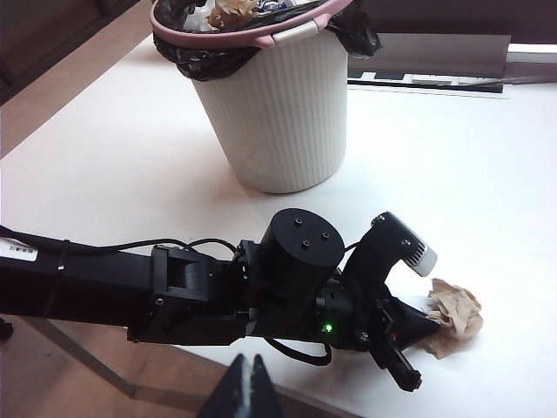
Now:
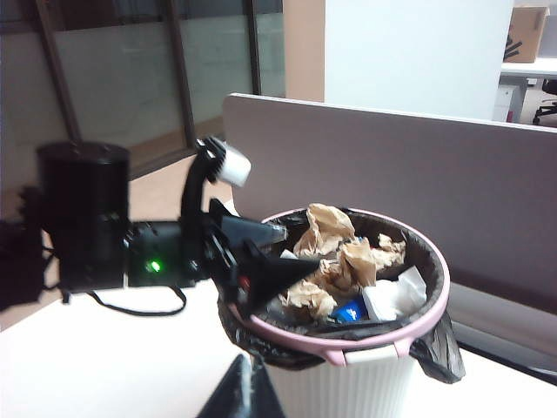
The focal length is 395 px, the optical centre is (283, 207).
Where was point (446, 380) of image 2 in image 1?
[366, 52]
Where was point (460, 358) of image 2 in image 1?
[376, 36]
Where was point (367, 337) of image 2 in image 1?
[290, 18]
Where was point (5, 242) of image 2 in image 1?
moved
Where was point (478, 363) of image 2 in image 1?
[408, 92]
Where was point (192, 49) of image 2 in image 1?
out of view
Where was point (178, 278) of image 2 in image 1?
moved
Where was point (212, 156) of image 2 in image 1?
moved
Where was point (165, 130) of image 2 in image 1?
out of view
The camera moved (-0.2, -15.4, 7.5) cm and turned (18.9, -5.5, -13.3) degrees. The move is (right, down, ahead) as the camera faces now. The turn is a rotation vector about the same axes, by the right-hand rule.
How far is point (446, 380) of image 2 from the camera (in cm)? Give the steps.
Same point in image 1: (366, 52)
Lens distortion: small
With the camera's turn undone = (366, 52) rotated by (-18.9, 5.5, 13.3) degrees = (418, 213)
Disparity in y = 213 − 380 = -167 px
Pixels from centre = 213 − 207 = 6 px
Depth = (focal length × move down − pixels from centre × move ahead) ÷ disparity = (395 × (-15.4) − 6 × 7.5) ÷ (-167) = (-6083 − 45) ÷ (-167) = -6128 ÷ (-167) = 36.7 cm
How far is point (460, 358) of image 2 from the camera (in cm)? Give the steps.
Same point in image 1: (376, 36)
Lens distortion: small
With the camera's turn undone = (376, 36) rotated by (-18.9, 5.5, 13.3) degrees = (430, 200)
Disparity in y = 200 − 358 = -158 px
Pixels from centre = 200 − 207 = -7 px
Depth = (focal length × move down − pixels from centre × move ahead) ÷ disparity = (395 × (-15.4) − (-7) × 7.5) ÷ (-158) = (-6083 − (-52.5)) ÷ (-158) = -6030.5 ÷ (-158) = 38.2 cm
